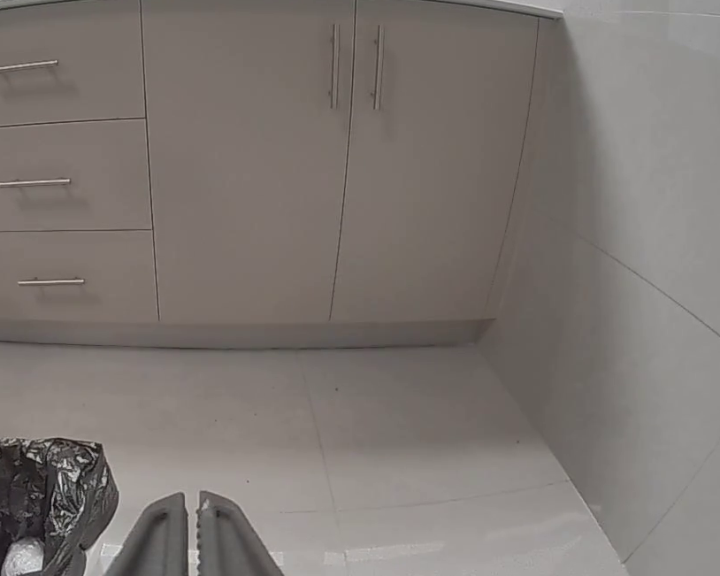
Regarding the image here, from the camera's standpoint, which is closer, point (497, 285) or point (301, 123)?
point (301, 123)

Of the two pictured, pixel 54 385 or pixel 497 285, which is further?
pixel 497 285

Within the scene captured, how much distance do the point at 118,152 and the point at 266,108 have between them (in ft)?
0.94

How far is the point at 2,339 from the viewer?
908 mm

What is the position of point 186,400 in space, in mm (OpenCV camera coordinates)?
(-350, 241, 899)

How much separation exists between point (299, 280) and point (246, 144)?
30.7 centimetres

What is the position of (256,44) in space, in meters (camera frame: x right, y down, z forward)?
(-0.156, -0.419, 0.717)

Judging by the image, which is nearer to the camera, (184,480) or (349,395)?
(184,480)

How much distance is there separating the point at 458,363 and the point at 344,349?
28.8 cm

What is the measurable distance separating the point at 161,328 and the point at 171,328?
23mm

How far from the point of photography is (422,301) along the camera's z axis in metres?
1.08

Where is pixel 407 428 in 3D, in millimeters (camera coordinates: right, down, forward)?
(105, 283, 959)

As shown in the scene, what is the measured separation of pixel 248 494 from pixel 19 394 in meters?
0.55

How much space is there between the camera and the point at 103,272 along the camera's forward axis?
0.84m

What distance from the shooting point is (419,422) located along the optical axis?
98.1 cm

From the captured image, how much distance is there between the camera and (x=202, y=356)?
3.399ft

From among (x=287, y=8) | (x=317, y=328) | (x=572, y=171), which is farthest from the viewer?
(x=317, y=328)

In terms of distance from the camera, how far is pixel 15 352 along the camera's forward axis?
88.7cm

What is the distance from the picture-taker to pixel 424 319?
110.7 cm

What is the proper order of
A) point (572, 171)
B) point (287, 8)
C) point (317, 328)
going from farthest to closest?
point (317, 328) > point (572, 171) > point (287, 8)

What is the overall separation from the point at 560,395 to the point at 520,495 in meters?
0.21

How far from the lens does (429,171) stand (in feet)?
3.03

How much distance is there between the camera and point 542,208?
98.3 centimetres
